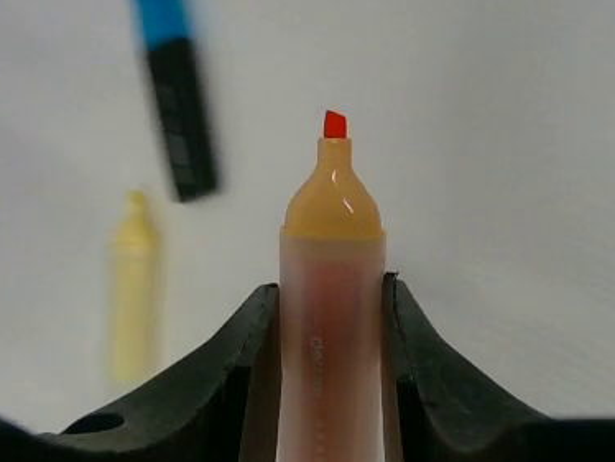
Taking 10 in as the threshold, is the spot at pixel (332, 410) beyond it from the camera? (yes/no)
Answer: no
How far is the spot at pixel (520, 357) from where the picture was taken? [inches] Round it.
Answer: 9 in or so.
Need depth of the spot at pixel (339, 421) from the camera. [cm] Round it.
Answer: It's about 14 cm away.
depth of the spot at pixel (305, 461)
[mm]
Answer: 148 mm or so.
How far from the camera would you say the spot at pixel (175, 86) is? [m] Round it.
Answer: The spot at pixel (175, 86) sits about 0.29 m away.
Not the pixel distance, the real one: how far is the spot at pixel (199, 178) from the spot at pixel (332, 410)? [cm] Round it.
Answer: That's roughly 17 cm.
